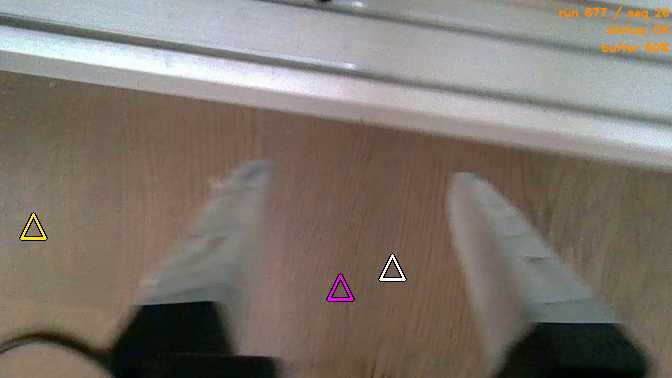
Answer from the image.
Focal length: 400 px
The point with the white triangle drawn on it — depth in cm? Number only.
39.1

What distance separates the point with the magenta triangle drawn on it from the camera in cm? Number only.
39.1

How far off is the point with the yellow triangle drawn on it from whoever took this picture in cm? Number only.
35.9

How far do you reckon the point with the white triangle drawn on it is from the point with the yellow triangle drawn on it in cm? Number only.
34.6

